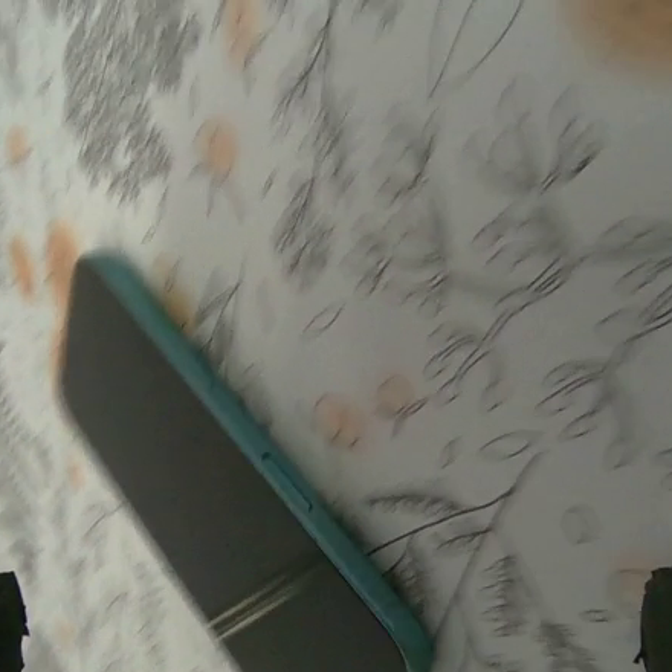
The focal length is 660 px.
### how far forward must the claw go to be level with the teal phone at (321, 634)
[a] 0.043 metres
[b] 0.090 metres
a

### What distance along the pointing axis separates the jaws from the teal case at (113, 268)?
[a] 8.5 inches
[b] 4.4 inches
b

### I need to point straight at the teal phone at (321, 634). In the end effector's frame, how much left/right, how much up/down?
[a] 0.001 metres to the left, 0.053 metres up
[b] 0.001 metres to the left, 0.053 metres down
b

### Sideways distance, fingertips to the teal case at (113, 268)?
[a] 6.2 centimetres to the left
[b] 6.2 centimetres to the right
a

